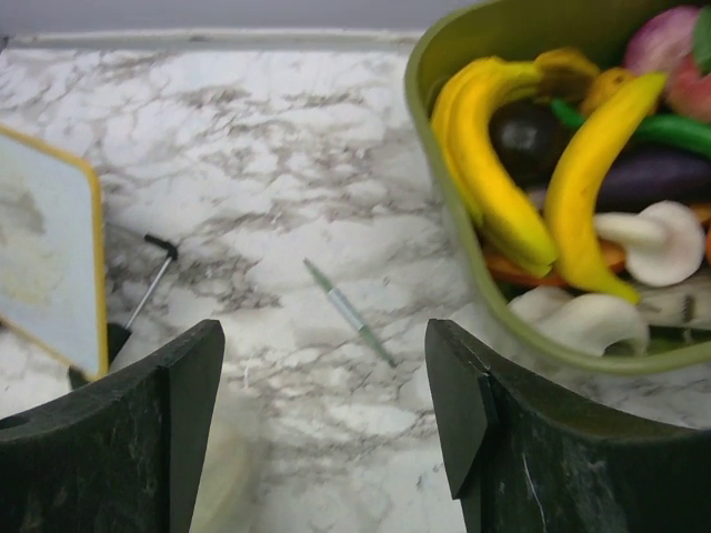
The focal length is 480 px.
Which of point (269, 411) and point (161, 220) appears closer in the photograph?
point (269, 411)

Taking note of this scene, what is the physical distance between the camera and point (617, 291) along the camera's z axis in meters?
0.34

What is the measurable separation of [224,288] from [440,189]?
0.27 metres

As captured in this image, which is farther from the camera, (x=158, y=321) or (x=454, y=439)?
(x=158, y=321)

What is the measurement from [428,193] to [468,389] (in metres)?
0.40

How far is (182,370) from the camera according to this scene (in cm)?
10.9

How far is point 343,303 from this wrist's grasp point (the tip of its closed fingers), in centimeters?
30.4

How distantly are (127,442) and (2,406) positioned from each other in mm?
522

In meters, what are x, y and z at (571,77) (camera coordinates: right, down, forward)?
(0.160, -0.140, 0.358)

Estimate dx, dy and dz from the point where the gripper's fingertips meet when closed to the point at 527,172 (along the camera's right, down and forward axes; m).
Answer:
(0.137, -0.089, 0.210)

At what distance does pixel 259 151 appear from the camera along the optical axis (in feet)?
1.79

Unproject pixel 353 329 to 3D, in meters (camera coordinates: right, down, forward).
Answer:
(-0.002, 0.058, 0.445)

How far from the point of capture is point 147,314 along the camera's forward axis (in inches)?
19.29

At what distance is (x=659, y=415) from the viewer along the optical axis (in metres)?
0.38

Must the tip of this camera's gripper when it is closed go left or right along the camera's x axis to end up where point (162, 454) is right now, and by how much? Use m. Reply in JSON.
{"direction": "left", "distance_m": 0.030}

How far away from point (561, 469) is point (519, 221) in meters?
0.27

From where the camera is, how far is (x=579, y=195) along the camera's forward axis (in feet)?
1.08

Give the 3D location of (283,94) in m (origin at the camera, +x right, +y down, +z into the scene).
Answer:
(-0.086, -0.205, 0.574)

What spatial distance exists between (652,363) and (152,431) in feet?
0.77

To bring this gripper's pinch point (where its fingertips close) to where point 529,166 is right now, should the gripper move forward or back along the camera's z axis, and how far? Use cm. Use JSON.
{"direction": "forward", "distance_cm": 20.7}

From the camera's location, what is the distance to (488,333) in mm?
422

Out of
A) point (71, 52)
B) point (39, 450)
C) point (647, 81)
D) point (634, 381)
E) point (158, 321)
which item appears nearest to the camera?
point (39, 450)

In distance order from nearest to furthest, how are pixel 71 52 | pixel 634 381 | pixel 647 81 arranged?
pixel 647 81 < pixel 634 381 < pixel 71 52

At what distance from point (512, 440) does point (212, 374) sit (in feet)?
0.28

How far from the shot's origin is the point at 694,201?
36.0 centimetres

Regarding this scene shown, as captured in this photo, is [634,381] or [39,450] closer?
[39,450]

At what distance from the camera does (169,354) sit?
4.43 inches
